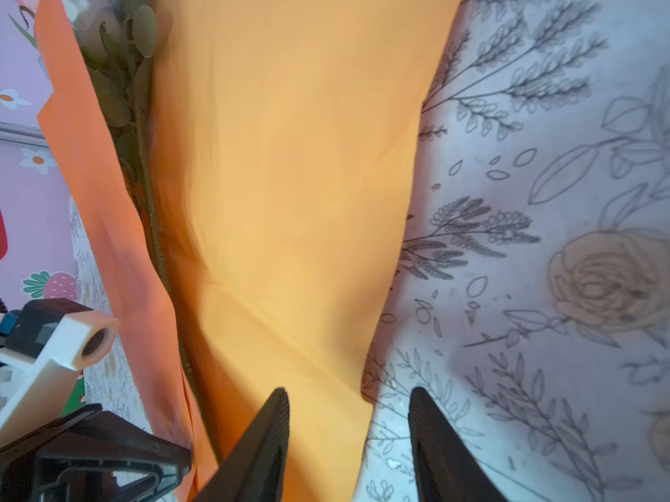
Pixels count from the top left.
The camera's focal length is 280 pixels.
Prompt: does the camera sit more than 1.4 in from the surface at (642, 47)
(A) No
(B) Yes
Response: (B) Yes

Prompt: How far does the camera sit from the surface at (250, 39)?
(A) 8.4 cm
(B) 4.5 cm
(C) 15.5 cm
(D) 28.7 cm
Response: (C) 15.5 cm

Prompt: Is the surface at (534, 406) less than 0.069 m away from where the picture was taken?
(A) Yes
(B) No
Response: (B) No

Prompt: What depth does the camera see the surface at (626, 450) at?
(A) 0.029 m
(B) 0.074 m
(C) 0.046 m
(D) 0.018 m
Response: (B) 0.074 m

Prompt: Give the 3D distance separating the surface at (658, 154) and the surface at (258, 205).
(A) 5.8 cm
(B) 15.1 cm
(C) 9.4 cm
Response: (B) 15.1 cm

